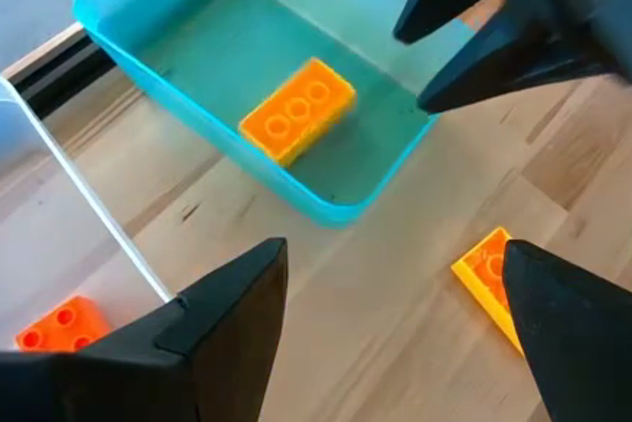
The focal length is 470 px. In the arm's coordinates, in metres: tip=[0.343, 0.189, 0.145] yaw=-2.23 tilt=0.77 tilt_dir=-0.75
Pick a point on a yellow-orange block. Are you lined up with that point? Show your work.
Yellow-orange block: at (304, 108)
Where the gripper would land if lowered straight down: (357, 335)
Offset right in the picture ~ -0.034 m
Offset up in the picture ~ 0.123 m
Picture right, in the arm's axes = (cos(yaw), sin(yaw)) = (cos(-2.23), sin(-2.23)) = (-0.612, -0.790)
Picture up, in the arm's axes = (-sin(yaw), cos(yaw)) = (0.790, -0.612)
Move = offset right * picture right + offset up * picture up = -0.034 * (-0.612, -0.790) + 0.123 * (0.790, -0.612) = (0.118, -0.048) m
Goal = tip + move = (0.343, 0.189) + (0.118, -0.048) = (0.461, 0.141) m
Distance to move = sqrt(0.118**2 + (-0.048)**2) = 0.127 m
Lined up (within 0.02 m)? 0.127 >= 0.02, so no
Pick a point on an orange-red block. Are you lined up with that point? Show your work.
Orange-red block: at (73, 327)
Where the gripper would land if lowered straight down: (357, 335)
Offset right in the picture ~ -0.135 m
Offset up in the picture ~ -0.001 m
Picture right, in the arm's axes = (cos(yaw), sin(yaw)) = (cos(-2.23), sin(-2.23)) = (-0.612, -0.790)
Picture up, in the arm's axes = (-sin(yaw), cos(yaw)) = (0.790, -0.612)
Move = offset right * picture right + offset up * picture up = -0.135 * (-0.612, -0.790) + (-0.001) * (0.790, -0.612) = (0.082, 0.107) m
Goal = tip + move = (0.343, 0.189) + (0.082, 0.107) = (0.425, 0.296) m
Distance to move = sqrt(0.082**2 + 0.107**2) = 0.135 m
Lined up (within 0.02 m)? 0.135 >= 0.02, so no
